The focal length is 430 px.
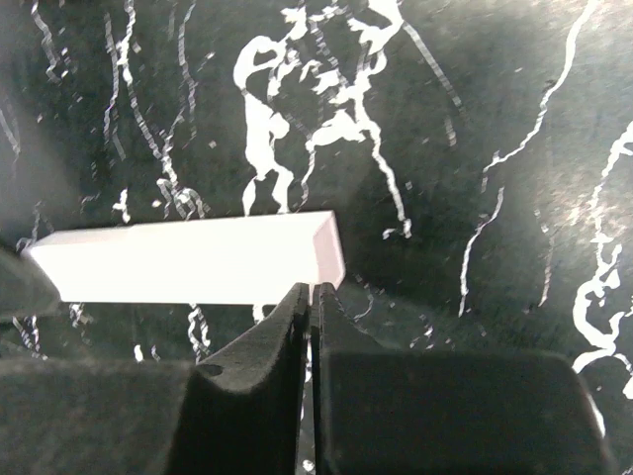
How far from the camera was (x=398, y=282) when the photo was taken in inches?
6.79

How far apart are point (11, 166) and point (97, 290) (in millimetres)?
83

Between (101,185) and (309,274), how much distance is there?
0.118m

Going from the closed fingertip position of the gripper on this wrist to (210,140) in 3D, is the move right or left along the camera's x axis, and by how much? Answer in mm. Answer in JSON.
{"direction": "left", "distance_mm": 41}

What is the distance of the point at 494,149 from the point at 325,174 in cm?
6.1

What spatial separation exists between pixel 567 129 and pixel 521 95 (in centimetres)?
1.8

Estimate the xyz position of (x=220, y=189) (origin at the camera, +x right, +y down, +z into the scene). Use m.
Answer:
(-0.041, -0.020, 0.184)

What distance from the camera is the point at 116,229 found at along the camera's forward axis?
21.2 cm

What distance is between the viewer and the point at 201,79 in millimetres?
167

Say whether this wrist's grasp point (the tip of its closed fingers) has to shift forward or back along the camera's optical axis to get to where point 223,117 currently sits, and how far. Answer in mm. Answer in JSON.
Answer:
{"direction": "forward", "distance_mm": 21}

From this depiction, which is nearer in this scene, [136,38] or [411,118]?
[411,118]

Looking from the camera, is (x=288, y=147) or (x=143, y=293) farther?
(x=143, y=293)

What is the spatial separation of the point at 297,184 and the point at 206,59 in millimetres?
58

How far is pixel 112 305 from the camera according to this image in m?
0.239

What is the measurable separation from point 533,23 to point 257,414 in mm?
129

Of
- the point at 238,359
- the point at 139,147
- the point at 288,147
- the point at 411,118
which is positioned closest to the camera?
the point at 238,359

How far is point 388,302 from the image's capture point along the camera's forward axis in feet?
0.583

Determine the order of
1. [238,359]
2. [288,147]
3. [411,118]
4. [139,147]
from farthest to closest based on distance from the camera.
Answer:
[139,147], [288,147], [411,118], [238,359]

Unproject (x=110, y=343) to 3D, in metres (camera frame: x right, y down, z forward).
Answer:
(-0.121, 0.062, 0.254)

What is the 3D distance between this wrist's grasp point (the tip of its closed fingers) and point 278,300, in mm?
21

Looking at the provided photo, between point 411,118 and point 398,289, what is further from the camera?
point 398,289

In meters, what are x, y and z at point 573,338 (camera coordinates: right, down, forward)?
(0.097, 0.038, 0.156)

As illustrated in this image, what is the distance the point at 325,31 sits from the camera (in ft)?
0.473

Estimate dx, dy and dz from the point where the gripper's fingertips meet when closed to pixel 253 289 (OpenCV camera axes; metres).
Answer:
(-0.022, 0.001, 0.018)

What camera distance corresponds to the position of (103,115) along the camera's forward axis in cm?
18.9

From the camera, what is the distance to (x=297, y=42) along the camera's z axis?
0.488 ft

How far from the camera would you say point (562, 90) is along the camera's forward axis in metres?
0.127
